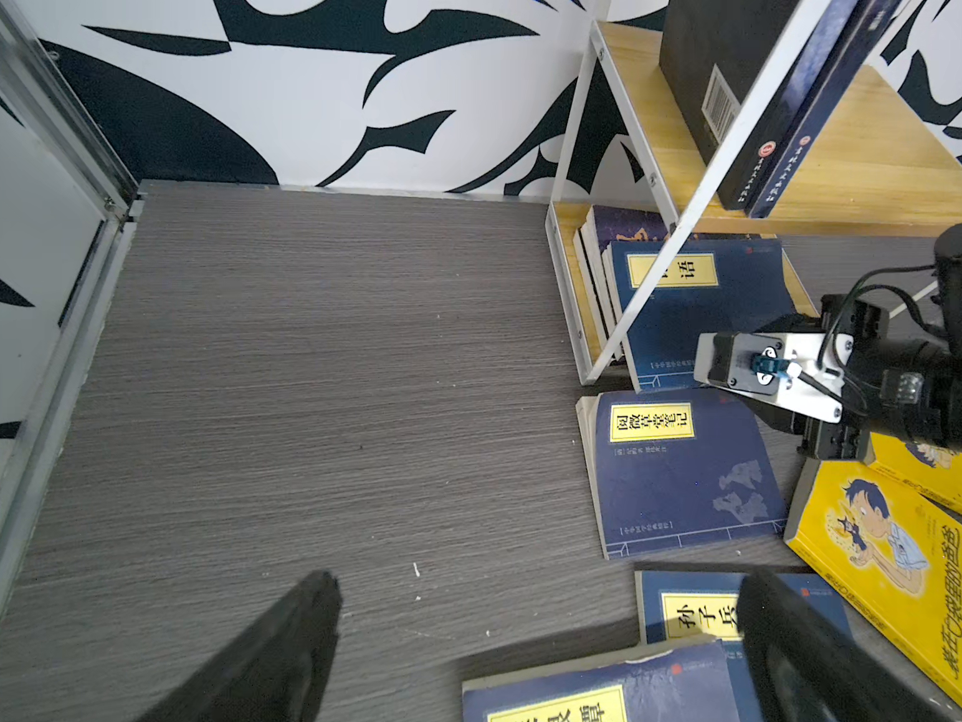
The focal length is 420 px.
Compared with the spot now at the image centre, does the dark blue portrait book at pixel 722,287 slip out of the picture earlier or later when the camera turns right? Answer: later
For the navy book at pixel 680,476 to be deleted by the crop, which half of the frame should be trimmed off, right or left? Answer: right
